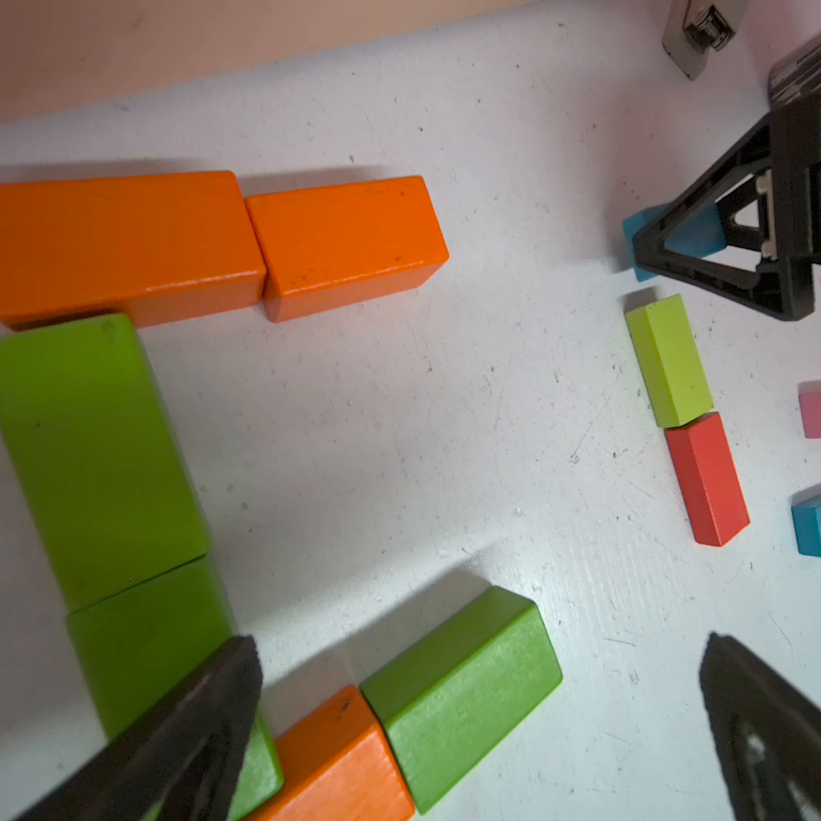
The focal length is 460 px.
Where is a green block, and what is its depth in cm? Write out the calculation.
Location: (457, 691)
Edge pixels: (392, 748), (547, 633)
Apparent size = √((547 - 392)² + (748 - 633)²) = 193 px
Physical size ≈ 5.8 cm
Distance = focal length · physical size / apparent size = 460 · 5.8 / 193 = 13.8 cm
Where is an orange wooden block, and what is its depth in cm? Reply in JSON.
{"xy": [343, 782], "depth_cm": 12.2}
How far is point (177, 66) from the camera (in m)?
0.136
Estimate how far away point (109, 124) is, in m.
0.137
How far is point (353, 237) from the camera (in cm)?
14.0
